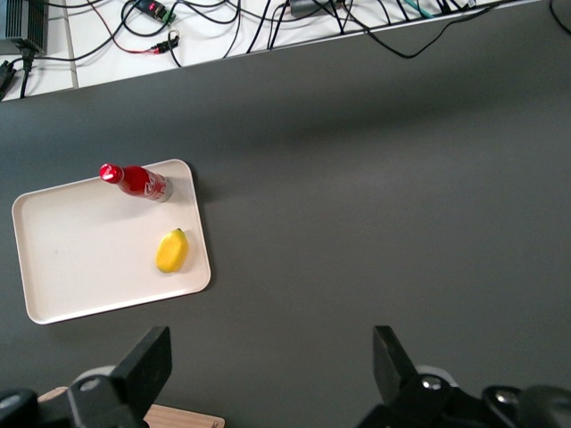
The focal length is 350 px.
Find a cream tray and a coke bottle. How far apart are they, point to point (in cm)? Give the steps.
Cream tray: at (72, 258), depth ≈ 69.1 cm
Coke bottle: at (136, 181), depth ≈ 54.8 cm
Offset in the image plane ≈ 24.0 cm
Depth offset = 69.1 − 54.8 = 14.3 cm
Total distance = √(offset in the image plane² + depth offset²) = √(24.0² + 14.3²) = 27.9 cm
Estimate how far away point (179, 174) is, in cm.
69.3
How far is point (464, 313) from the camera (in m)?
0.655
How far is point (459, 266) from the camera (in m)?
0.661
